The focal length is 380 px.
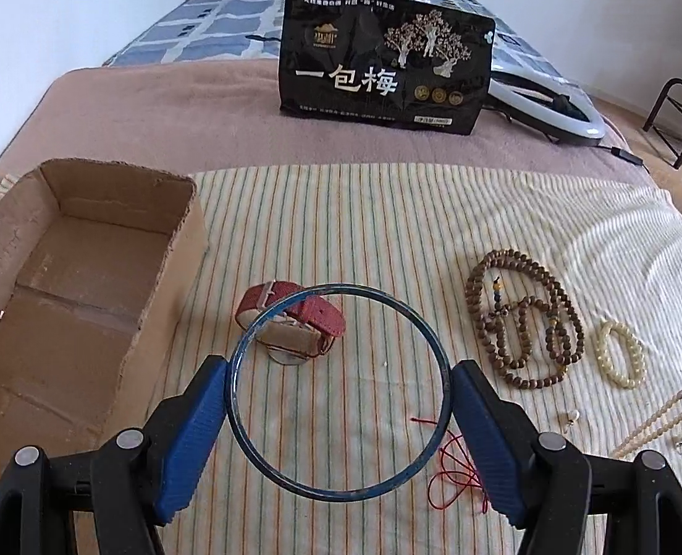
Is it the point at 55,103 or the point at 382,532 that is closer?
the point at 382,532

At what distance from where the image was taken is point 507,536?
0.177 m

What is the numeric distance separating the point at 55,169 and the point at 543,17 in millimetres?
1879

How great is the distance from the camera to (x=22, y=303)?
0.726 ft

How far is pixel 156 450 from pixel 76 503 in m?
0.025

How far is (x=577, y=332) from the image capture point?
0.853 ft

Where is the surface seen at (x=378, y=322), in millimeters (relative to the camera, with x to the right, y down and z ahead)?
(25, 31, 259)

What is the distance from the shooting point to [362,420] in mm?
218

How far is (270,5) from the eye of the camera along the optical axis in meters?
0.763

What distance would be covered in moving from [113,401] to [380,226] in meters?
0.237

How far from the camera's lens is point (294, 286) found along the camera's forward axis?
205mm

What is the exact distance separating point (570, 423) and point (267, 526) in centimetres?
21.1

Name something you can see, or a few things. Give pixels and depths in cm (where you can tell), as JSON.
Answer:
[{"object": "thin blue bangle", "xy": [336, 302]}, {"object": "red watch", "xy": [299, 321], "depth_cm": 20.1}, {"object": "striped cloth", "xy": [336, 222], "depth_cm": 31.0}, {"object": "pale bead strand", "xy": [645, 430]}, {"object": "cardboard box", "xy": [46, 302], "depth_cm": 22.6}]

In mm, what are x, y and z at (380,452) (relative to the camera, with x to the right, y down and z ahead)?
(23, 103, 207)

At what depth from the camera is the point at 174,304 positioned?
0.224 meters

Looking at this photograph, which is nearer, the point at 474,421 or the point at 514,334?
the point at 474,421

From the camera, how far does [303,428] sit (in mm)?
212

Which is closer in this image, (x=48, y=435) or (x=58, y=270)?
(x=48, y=435)
